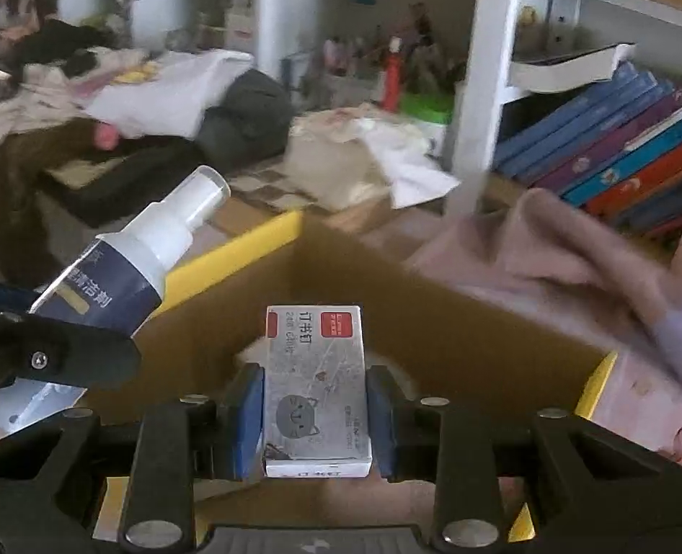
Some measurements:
Which object, the spot at [78, 320] or the spot at [24, 174], has more distance to the camera? the spot at [24, 174]
Give the pixel coordinates of the staple box. If something is missing from the image, reply "NOT_FOUND". [317, 390]
